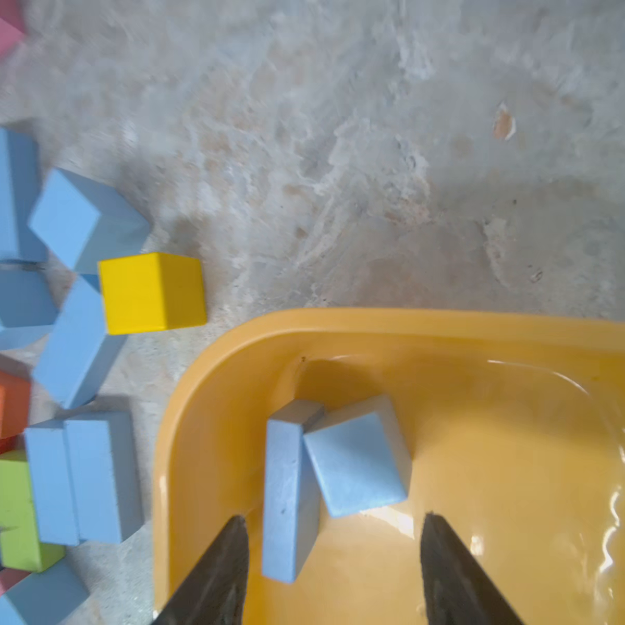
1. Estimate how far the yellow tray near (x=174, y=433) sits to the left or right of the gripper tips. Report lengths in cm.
4.8 centimeters to the left
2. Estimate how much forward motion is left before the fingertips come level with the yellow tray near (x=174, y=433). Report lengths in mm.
17 millimeters
